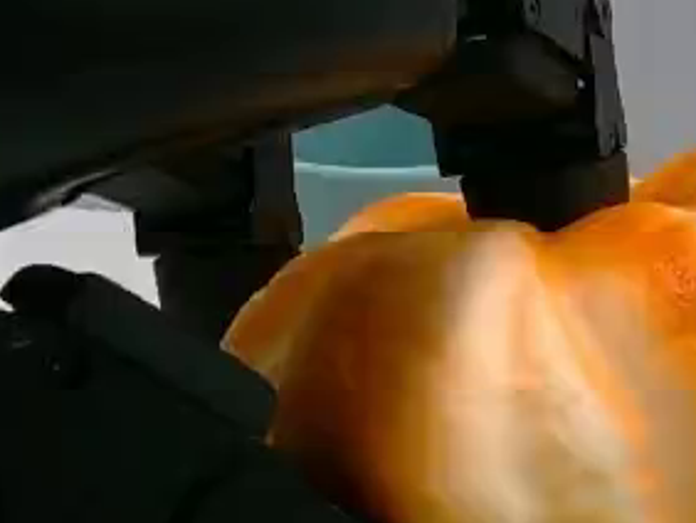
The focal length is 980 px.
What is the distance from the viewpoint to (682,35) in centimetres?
39.2

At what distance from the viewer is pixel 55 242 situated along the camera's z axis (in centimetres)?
46.6

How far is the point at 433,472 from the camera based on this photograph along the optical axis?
103 millimetres

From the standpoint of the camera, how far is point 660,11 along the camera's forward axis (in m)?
0.391

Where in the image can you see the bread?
(618, 413)

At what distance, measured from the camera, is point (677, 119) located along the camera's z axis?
404 millimetres

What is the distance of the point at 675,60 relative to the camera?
0.396 metres

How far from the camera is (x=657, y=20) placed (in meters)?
0.392
